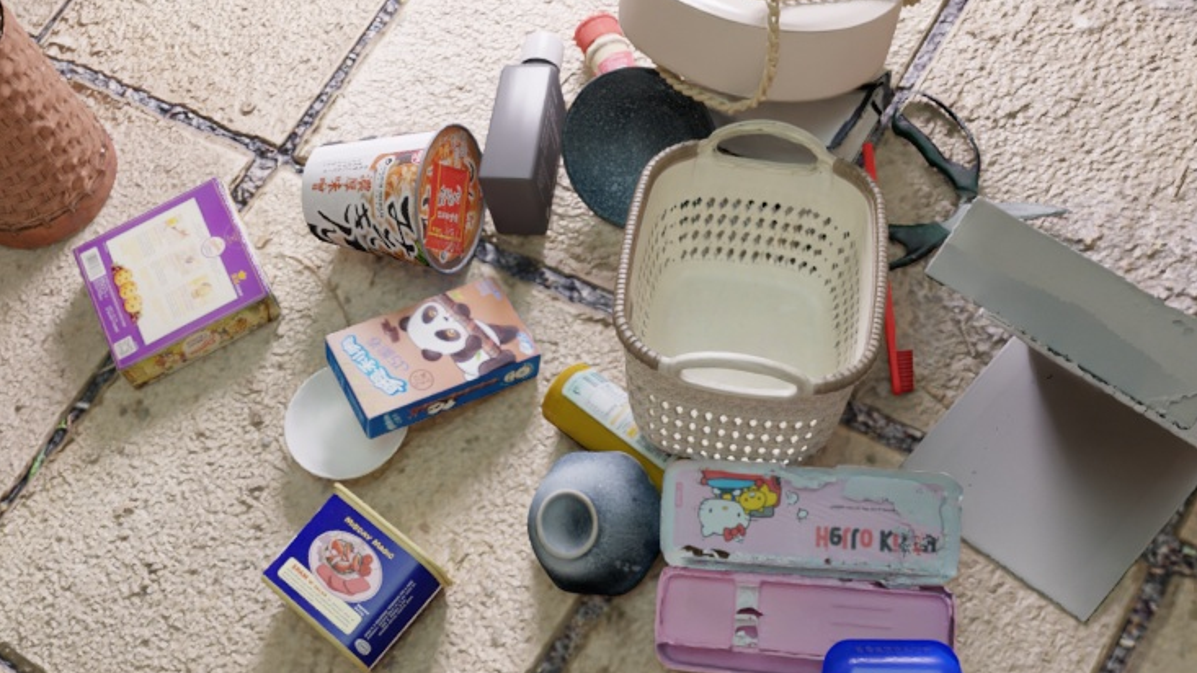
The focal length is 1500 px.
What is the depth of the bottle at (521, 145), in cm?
126.7
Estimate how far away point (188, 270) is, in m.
1.28
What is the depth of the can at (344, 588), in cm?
112.3
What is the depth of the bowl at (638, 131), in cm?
123.3
